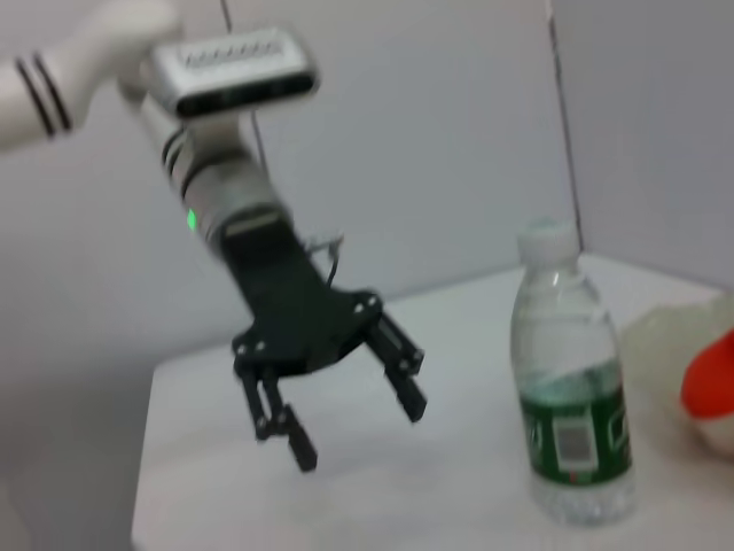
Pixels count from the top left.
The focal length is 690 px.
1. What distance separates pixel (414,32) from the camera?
86.0 centimeters
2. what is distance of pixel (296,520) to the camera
46.8 centimeters
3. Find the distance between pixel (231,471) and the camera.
55.3 centimeters
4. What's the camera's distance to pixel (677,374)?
50.6 centimeters
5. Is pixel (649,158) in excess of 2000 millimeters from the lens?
No
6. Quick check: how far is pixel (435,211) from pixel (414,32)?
22.5 centimeters
